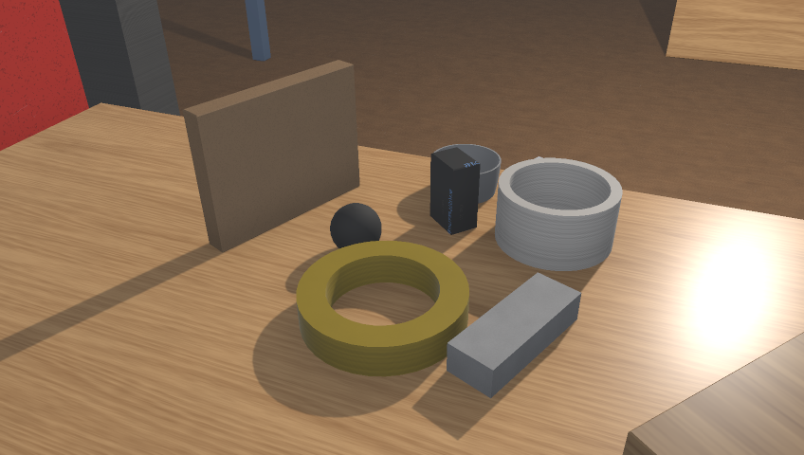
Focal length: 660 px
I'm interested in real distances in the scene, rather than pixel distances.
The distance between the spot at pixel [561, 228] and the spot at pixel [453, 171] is 9.2 centimeters.
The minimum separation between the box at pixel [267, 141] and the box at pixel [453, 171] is 8.3 centimeters.
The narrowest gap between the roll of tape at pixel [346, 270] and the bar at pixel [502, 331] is 0.8 centimeters.
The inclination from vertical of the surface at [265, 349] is 90 degrees.
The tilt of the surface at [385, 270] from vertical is 0 degrees.
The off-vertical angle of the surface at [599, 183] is 1 degree.
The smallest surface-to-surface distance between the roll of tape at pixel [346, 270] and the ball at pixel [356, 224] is 0.6 centimeters.
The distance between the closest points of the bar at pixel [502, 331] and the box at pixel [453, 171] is 9.7 centimeters.
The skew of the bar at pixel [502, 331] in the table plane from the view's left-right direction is 47 degrees.
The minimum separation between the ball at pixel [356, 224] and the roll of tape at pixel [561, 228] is 9.1 centimeters.
